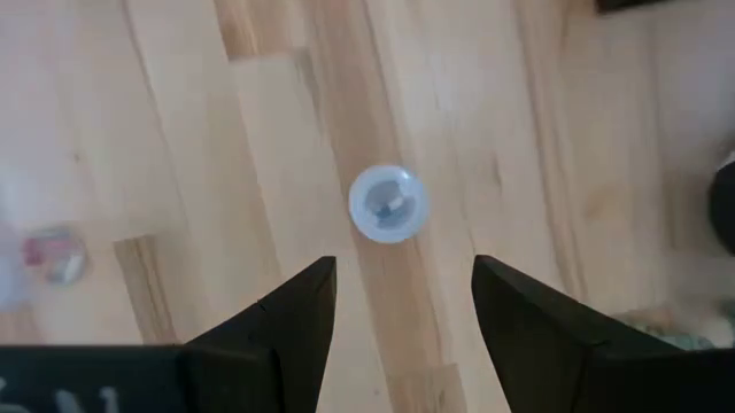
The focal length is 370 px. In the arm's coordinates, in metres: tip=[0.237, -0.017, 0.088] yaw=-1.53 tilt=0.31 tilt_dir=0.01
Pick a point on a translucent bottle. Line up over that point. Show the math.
Translucent bottle: pixel (388, 205)
Spot straight below the gripper: (387, 231)
Offset right in the image ~ 0.000 m
Offset up in the image ~ 0.015 m
Image right, in the arm's axes = (cos(yaw), sin(yaw)) = (cos(-1.53), sin(-1.53)) = (0.041, -0.999)
Image up, in the arm's axes = (-sin(yaw), cos(yaw)) = (0.999, 0.041)
Move = offset right * image right + offset up * image up = 0.000 * (0.041, -0.999) + 0.015 * (0.999, 0.041) = (0.015, 0.001) m
Target = tip + move = (0.237, -0.017) + (0.015, 0.001) = (0.252, -0.016) m
Distance to move = sqrt(0.015**2 + 0.001**2) = 0.015 m
Lined up already (within 0.02 m)? 0.015 < 0.02, so yes
